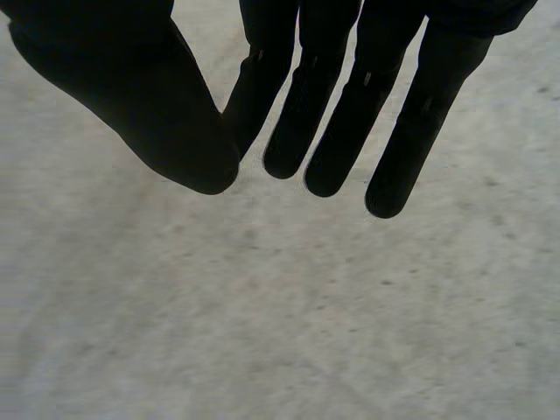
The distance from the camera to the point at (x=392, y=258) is 47.6 centimetres.
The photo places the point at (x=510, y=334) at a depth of 44.3 centimetres.
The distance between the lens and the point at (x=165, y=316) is 47.0 centimetres.
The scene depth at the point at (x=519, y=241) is 47.5 centimetres.
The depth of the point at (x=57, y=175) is 53.8 centimetres.
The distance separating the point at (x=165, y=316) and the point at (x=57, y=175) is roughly 28.6 centimetres.
